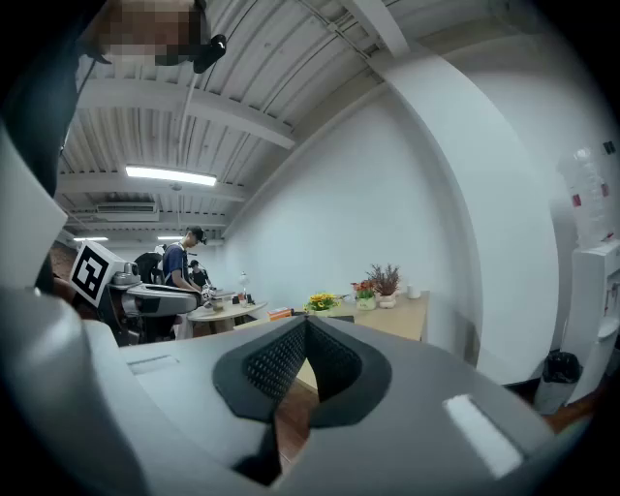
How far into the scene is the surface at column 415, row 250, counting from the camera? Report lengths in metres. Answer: The surface at column 415, row 250 sits about 0.953 metres away.
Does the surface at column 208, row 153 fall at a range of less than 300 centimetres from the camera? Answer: yep
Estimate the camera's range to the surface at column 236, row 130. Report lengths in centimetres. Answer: Somewhere near 151.0 centimetres.
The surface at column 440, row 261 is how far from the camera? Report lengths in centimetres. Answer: I'd estimate 82.7 centimetres.
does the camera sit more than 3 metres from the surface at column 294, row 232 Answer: nope
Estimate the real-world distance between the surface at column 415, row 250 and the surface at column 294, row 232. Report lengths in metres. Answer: I get 1.384 metres.
